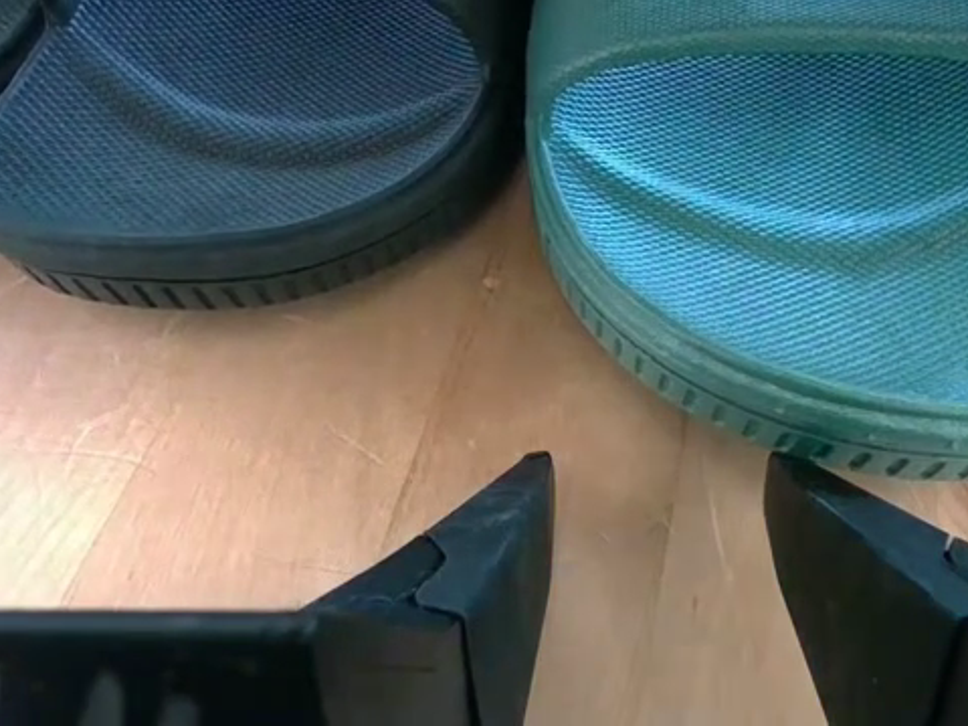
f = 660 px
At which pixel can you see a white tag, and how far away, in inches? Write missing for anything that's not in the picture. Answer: missing
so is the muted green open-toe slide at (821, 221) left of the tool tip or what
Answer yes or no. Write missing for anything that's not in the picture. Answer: No.
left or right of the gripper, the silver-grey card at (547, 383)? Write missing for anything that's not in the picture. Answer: missing
